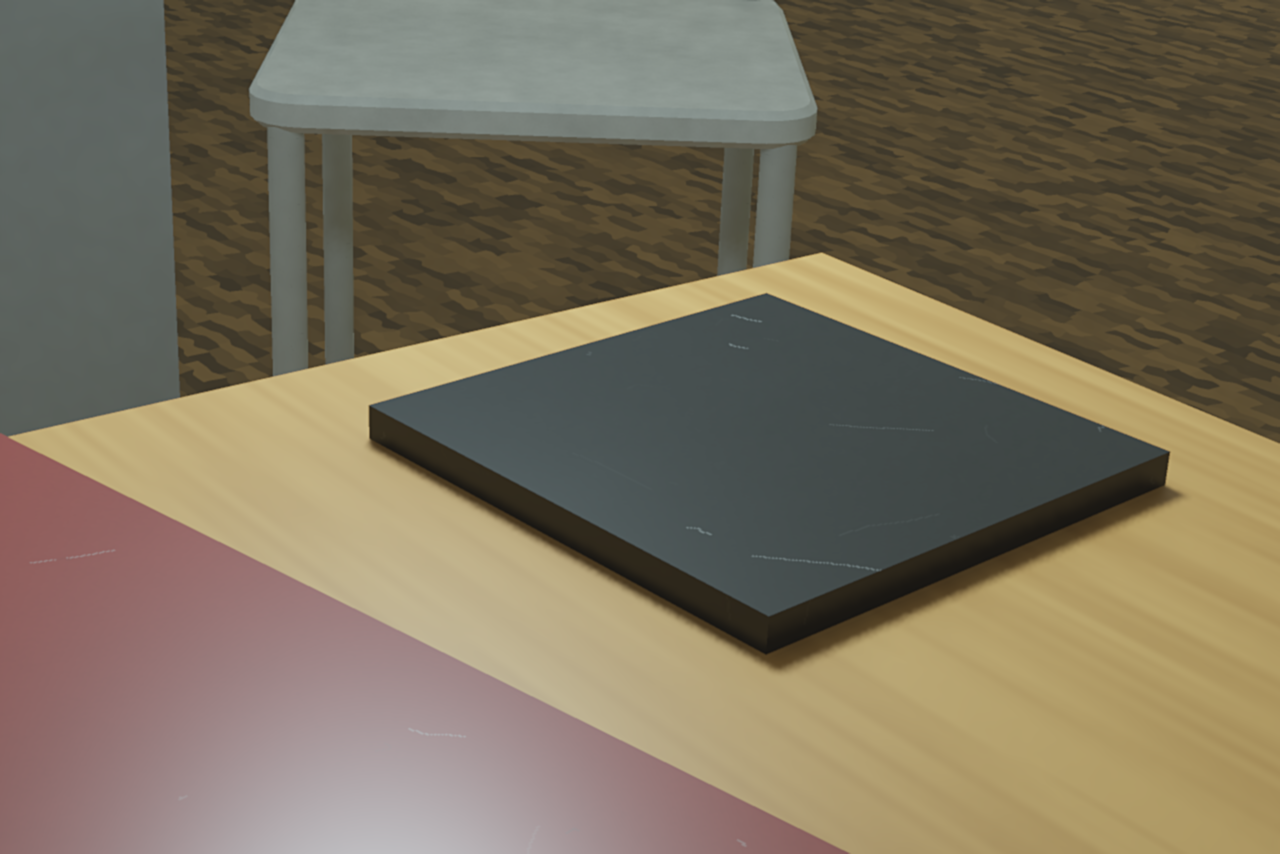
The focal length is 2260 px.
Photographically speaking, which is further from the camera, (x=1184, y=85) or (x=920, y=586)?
(x=1184, y=85)

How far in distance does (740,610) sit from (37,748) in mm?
89

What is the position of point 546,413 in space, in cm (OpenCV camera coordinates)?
(-1.4, -0.2, 34.5)

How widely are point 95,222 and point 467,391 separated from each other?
164.3 cm

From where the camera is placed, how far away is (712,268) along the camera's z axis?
2.78 metres

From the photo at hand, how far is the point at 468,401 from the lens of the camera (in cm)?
34.8

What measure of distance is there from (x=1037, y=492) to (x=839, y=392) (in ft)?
0.14

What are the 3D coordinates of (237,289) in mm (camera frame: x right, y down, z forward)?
(-471, -161, 2642)

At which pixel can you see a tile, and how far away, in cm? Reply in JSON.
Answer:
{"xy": [767, 463], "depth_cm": 33.2}

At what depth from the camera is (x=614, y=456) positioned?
0.33 metres

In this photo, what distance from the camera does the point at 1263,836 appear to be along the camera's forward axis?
0.840 feet

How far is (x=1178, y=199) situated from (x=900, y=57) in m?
0.81

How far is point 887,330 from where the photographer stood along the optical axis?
401 mm

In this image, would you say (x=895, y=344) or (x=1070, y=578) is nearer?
(x=1070, y=578)

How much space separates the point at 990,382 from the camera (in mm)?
365

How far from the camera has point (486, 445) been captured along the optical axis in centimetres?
33.3

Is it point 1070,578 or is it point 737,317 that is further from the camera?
point 737,317

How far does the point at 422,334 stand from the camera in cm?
253.4
